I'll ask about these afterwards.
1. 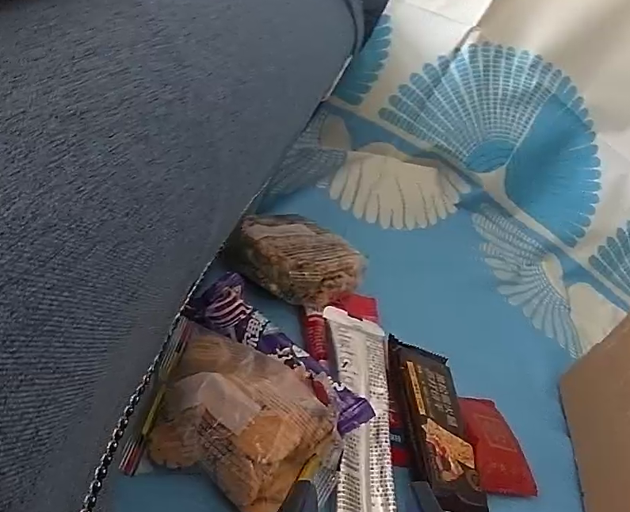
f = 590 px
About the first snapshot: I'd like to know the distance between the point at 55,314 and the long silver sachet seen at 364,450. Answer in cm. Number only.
21.0
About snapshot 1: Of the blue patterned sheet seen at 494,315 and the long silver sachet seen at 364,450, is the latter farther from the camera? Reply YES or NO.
NO.
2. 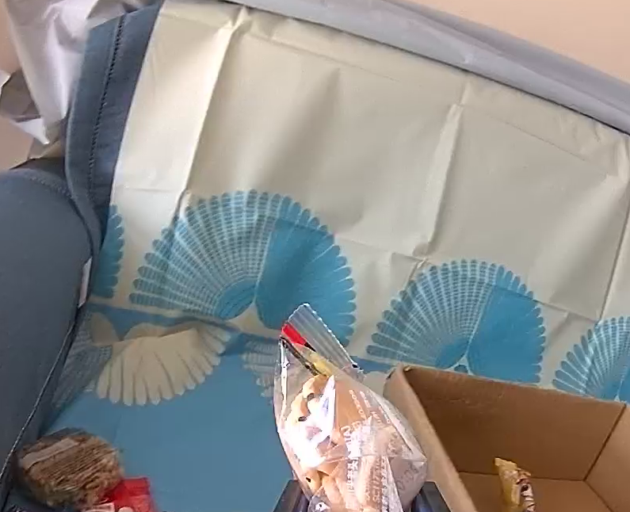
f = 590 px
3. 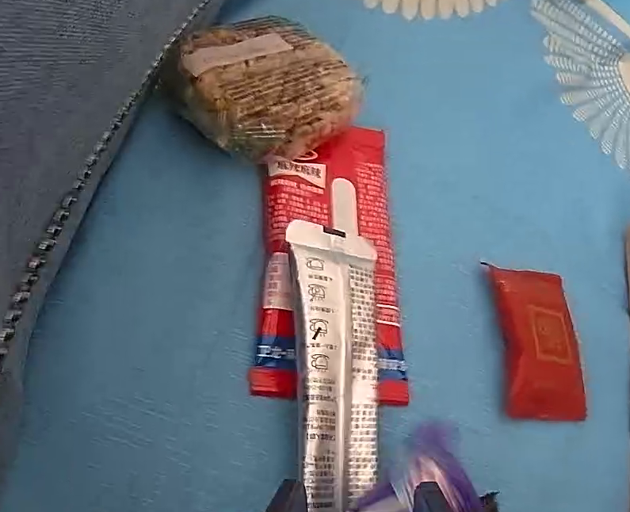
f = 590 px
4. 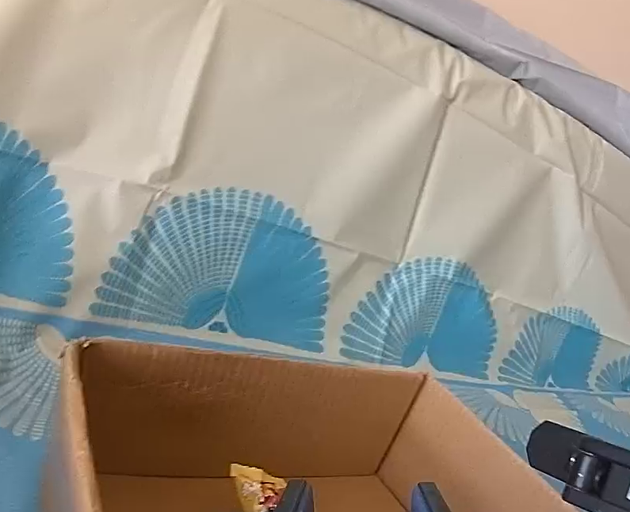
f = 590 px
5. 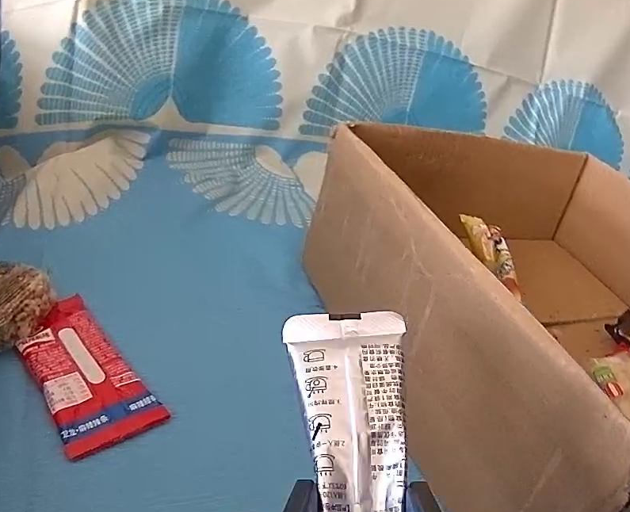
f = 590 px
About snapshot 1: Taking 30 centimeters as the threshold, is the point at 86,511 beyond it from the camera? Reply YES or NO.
NO.
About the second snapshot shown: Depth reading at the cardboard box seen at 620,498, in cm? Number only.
51.7
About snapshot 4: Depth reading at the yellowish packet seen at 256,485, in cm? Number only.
34.4
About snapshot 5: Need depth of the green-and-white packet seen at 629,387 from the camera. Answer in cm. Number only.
34.4
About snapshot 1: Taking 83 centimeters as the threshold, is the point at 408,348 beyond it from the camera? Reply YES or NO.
NO.
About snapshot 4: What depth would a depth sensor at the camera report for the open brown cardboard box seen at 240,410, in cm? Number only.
39.2
